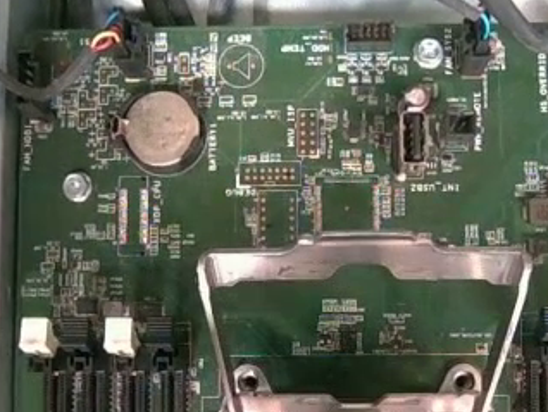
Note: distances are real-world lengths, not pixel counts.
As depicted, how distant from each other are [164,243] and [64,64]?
2.22 inches

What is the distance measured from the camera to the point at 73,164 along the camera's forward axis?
0.626 ft

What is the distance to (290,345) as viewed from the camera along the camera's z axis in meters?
0.176

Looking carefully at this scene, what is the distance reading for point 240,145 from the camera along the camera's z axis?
0.616 ft

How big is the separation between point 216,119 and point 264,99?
0.014 metres

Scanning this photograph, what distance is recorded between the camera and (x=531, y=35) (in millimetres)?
168

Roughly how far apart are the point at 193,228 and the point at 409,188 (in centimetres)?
5.8

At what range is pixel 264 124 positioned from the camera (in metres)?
0.189

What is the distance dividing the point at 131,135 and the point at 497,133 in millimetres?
96

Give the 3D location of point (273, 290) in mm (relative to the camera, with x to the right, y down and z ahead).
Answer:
(0, 22, 179)

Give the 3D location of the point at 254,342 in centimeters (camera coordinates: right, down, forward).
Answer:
(-0.5, 3.6, 17.7)

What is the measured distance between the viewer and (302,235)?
18.1 cm

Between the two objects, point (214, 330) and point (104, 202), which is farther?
point (104, 202)

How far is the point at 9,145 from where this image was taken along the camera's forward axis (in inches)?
7.48

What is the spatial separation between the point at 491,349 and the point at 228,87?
3.89 inches

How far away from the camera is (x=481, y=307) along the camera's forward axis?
0.570 ft

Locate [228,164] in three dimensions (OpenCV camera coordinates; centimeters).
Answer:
(-1.2, -1.1, 18.7)

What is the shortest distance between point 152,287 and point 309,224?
45mm

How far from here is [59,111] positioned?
0.194m
